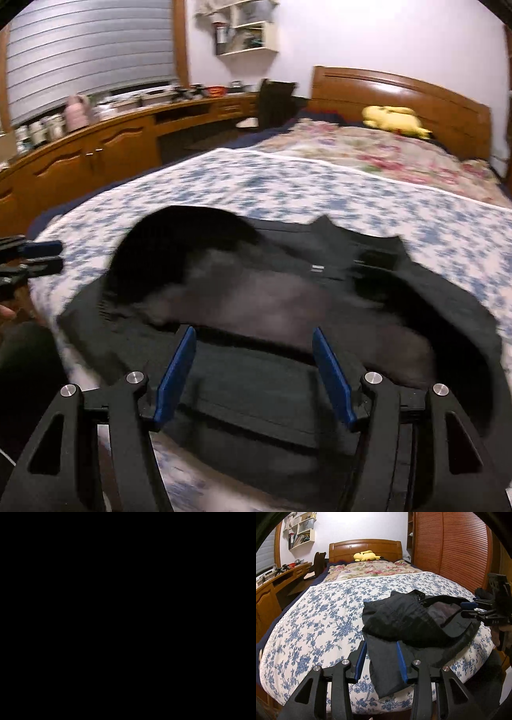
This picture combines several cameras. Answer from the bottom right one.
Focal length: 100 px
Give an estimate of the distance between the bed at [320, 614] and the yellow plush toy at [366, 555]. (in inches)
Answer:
roughly 61.3 in
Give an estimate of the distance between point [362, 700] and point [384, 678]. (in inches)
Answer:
roughly 2.4 in
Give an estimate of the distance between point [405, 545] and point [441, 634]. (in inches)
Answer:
roughly 89.7 in
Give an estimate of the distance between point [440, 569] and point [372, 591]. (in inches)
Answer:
roughly 43.2 in
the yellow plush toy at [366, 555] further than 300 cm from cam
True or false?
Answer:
false
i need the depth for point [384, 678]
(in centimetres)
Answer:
The camera is 14.3 cm from point [384, 678].
